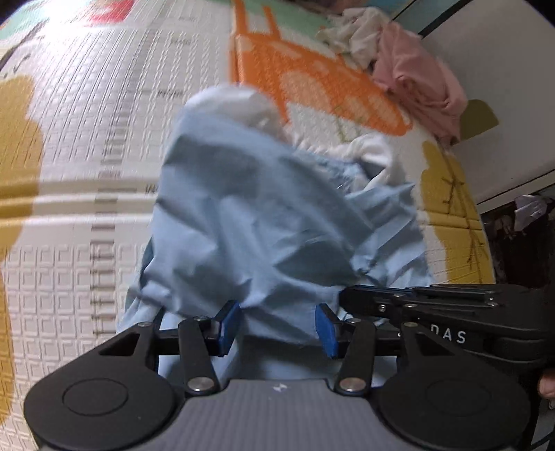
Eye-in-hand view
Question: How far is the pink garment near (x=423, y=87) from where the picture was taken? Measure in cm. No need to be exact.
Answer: 39 cm, roughly.

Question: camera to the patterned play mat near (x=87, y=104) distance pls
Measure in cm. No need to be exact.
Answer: Roughly 16 cm.

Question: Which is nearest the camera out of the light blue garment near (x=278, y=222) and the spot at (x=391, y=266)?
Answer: The light blue garment near (x=278, y=222) sits closer.

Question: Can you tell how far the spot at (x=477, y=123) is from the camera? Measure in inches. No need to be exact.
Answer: 41 in from the camera.

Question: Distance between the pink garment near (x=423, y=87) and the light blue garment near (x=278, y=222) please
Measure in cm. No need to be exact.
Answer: The distance is about 48 cm.

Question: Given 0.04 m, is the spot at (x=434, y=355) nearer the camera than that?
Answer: no

